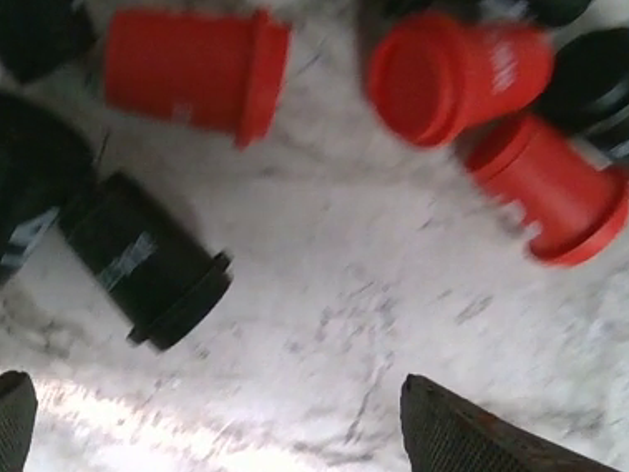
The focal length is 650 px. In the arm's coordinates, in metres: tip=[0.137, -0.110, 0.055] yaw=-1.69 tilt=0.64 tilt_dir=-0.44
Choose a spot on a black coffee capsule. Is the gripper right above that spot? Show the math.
Black coffee capsule: at (165, 281)
Where the gripper would land: (177, 352)
Error right in the picture ~ -0.003 m
Error up in the picture ~ 0.020 m
Picture right, in the arm's axes = (cos(yaw), sin(yaw)) = (cos(-1.69), sin(-1.69)) = (-0.119, -0.993)
Picture up, in the arm's axes = (-sin(yaw), cos(yaw)) = (0.993, -0.119)
Move = error right * picture right + error up * picture up = -0.003 * (-0.119, -0.993) + 0.020 * (0.993, -0.119) = (0.020, 0.001) m
Target = tip + move = (0.137, -0.110) + (0.020, 0.001) = (0.157, -0.109) m
Distance to move = sqrt(0.020**2 + 0.001**2) = 0.02002 m
Lined up (within 0.02 m)? 0.02002 >= 0.02, so no
